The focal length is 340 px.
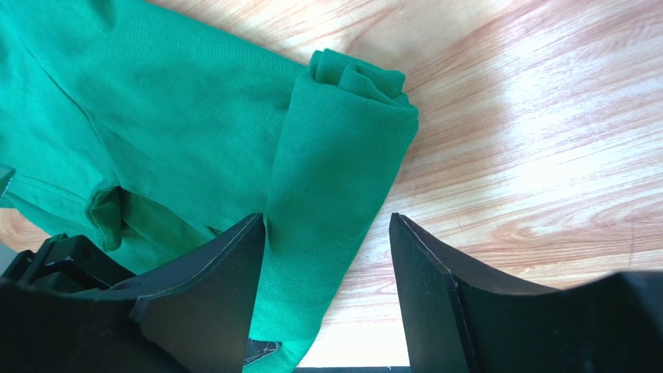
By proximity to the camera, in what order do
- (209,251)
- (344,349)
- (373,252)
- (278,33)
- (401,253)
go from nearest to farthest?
(209,251)
(401,253)
(278,33)
(373,252)
(344,349)

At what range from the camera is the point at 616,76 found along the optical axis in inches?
4.83

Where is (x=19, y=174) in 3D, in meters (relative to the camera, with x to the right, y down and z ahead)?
(-0.252, -0.009, 0.270)

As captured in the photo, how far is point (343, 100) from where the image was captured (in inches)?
5.15

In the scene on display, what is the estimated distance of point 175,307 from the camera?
6.5 centimetres

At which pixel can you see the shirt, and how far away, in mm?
(335, 148), 139 mm

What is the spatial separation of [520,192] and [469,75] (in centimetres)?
5.6

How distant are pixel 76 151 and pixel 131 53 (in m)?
0.10

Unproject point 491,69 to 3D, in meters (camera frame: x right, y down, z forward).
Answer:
(0.067, -0.048, 0.136)

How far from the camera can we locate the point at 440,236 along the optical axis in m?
0.17

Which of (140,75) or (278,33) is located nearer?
(278,33)

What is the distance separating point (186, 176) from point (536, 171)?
0.18 m

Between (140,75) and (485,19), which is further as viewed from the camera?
(140,75)

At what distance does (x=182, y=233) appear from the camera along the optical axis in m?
0.23

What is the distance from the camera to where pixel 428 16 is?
0.453 ft

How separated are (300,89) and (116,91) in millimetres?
129

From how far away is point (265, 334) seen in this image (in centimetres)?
18.3

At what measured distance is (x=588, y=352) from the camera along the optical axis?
0.04 meters
